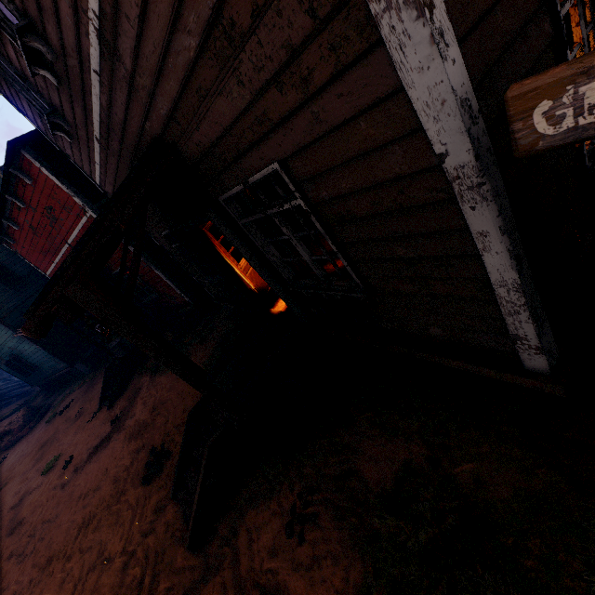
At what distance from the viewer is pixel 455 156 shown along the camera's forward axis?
1484 mm

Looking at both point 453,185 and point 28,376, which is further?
point 28,376

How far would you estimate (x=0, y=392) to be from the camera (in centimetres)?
2914

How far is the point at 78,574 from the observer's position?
559cm

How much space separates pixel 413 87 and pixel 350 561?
4.13m

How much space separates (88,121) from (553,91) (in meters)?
5.45

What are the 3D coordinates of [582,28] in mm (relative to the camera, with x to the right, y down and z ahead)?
(2153, -2034, 2248)

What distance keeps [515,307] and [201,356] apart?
313 inches

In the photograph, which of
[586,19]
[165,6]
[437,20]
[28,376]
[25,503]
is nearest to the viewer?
[437,20]

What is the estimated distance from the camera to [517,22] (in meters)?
1.61

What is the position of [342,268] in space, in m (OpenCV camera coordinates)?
(0.84, -0.55, 5.56)

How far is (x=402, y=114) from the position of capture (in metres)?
1.51

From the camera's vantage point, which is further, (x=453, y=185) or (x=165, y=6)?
(x=165, y=6)

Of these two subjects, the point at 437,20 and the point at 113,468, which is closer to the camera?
the point at 437,20

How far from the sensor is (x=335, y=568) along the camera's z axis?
3.17 m

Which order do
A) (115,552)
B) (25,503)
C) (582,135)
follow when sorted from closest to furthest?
1. (582,135)
2. (115,552)
3. (25,503)

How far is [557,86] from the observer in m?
1.00

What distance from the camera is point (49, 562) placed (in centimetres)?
641

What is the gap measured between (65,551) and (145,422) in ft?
9.14

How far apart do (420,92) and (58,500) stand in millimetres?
11960

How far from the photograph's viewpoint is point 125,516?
5938 mm

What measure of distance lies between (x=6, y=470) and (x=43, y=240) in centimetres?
1110

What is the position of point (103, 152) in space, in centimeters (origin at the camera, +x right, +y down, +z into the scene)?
(-322, -242, 494)
